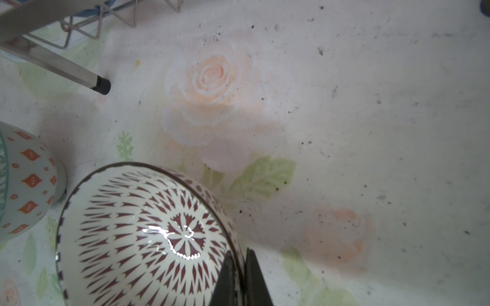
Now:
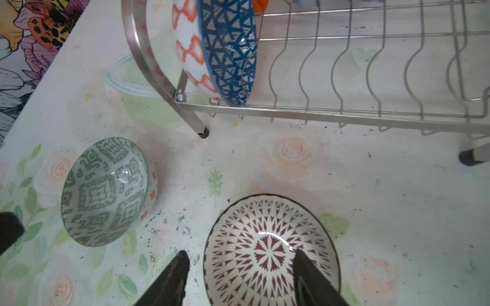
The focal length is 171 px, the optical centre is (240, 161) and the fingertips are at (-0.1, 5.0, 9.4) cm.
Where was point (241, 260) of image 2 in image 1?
[149, 252]
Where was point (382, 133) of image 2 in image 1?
[339, 8]
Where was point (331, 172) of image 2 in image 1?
[265, 95]
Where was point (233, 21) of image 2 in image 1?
out of view
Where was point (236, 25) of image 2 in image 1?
out of view
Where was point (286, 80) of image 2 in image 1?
out of view
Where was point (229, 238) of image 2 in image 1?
[123, 229]
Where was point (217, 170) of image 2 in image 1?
[125, 132]
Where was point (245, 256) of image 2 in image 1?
[155, 245]
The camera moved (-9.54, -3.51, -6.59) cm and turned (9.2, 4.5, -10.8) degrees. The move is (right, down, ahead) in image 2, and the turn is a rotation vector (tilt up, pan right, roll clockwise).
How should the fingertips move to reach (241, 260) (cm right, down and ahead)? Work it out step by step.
In image 1: (149, 252)
Lens distortion: small
With the camera's turn undone = (149, 252) rotated by (-9.2, -4.5, 10.8) degrees = (99, 273)
Parallax in x = 99 - 241 = -142 px
Pixels from centre = 99 - 240 = -141 px
Depth = (focal length · move right - pixels from centre · move ahead) / parallax = (171 · (-9.54) - (-141) · (-6.59)) / (-142) = (-1631.34 - 929.19) / (-142) = -2560.53 / (-142) = 18.0 cm
Right of the camera ≈ 0.2 cm
Down from the camera ≈ 9.7 cm
Offset = (right, down, depth) - fingertips = (0.2, 9.7, 18.0) - (-0.1, 5.0, 9.4) = (0.3, 4.7, 8.6) cm
Between the fingers? no
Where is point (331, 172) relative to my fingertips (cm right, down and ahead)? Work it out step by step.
In image 1: (265, 95)
Lens distortion: small
With the camera's turn undone = (265, 95) rotated by (-9.2, -4.5, 10.8) degrees = (259, 130)
Parallax in x = 259 - 331 = -72 px
Pixels from centre = 259 - 240 = 19 px
Depth = (focal length · move right - pixels from centre · move ahead) / parallax = (171 · (-9.54) - 19 · (-6.59)) / (-72) = (-1631.34 - (-125.21)) / (-72) = -1506.13 / (-72) = 20.9 cm
Right of the camera = (x - centre x) · depth / focal length = (331 - 240) · 20.9 / 171 = 11.1 cm
Down from the camera = (y - centre y) · depth / focal length = (172 - 161) · 20.9 / 171 = 1.3 cm
Offset = (right, down, depth) - fingertips = (11.1, 1.3, 20.9) - (-0.1, 5.0, 9.4) = (11.2, -3.7, 11.5) cm
Between the fingers? no
